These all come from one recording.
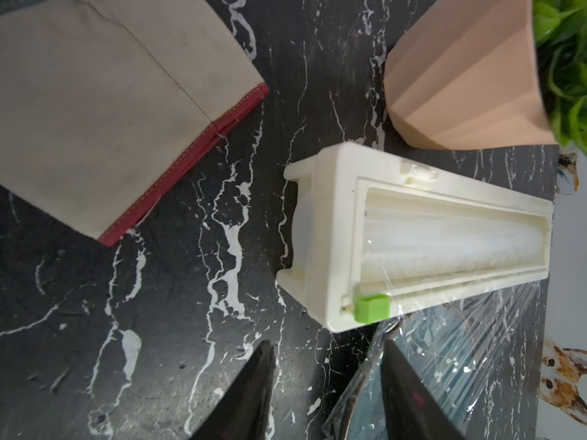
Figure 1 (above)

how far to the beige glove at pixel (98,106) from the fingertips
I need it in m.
0.154 metres.
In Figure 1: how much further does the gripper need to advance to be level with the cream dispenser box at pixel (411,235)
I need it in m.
0.081 metres.
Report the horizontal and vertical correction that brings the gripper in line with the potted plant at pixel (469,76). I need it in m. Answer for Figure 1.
Right: 0.093 metres, up: 0.091 metres.
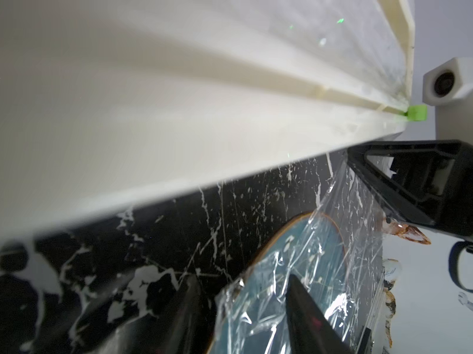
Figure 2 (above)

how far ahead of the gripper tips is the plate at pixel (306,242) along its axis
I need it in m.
0.093 metres.
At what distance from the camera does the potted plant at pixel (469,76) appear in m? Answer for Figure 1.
0.162 metres.
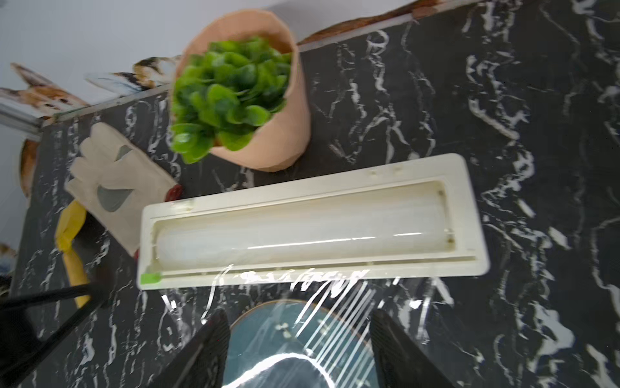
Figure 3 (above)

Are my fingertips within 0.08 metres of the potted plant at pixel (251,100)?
No.
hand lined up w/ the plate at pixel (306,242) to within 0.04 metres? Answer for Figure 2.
No.
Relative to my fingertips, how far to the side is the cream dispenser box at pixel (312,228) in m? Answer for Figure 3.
Right: 0.010 metres.
